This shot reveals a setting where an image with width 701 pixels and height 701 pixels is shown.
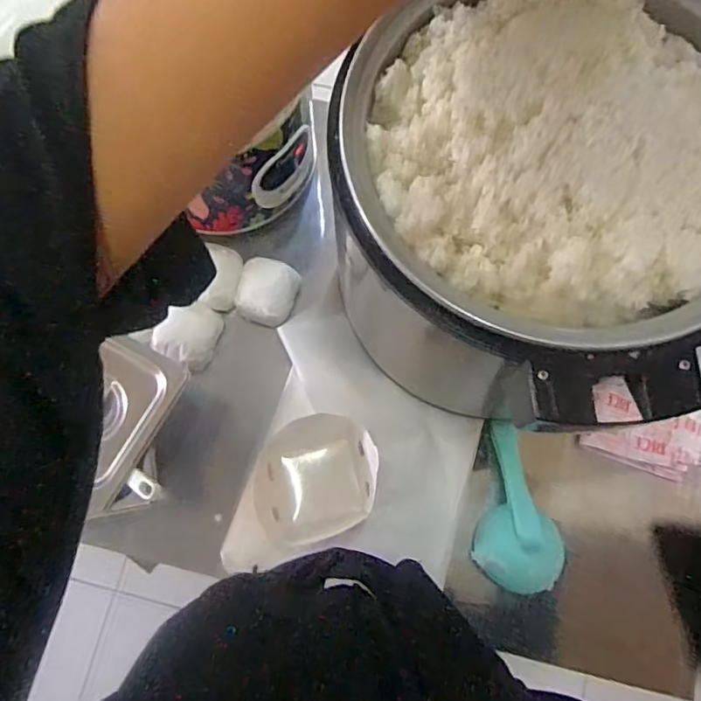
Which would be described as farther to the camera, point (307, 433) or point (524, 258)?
point (307, 433)

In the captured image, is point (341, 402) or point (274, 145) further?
point (341, 402)

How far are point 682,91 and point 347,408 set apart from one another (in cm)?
46.0

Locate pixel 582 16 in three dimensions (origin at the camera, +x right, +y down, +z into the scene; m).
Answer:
(0.187, -0.269, 0.447)

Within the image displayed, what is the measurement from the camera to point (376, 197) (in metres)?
0.418

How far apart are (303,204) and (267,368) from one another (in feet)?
0.755

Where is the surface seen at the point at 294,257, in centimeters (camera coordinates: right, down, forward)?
(-7.9, -13.3, 79.4)

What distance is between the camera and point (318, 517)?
643 mm

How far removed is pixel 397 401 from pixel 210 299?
26.8 centimetres

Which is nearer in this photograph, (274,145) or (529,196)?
(529,196)

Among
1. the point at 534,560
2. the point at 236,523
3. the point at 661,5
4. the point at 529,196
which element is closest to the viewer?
the point at 529,196

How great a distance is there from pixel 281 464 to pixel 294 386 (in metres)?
0.112

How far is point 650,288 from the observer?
40.9 centimetres

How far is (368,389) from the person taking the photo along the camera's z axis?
2.281 ft

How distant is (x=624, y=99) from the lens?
42.8 centimetres

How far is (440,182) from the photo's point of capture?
0.426 meters

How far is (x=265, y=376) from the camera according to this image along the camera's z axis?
76.2 cm

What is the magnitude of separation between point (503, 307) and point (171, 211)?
0.283 m

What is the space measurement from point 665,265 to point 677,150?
0.090 metres

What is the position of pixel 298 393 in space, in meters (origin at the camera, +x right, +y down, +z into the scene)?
(-0.065, 0.054, 0.692)

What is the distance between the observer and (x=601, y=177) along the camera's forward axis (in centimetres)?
40.7

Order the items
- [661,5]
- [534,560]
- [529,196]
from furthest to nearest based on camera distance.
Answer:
[534,560] → [661,5] → [529,196]

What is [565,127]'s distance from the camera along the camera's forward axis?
42.2 centimetres
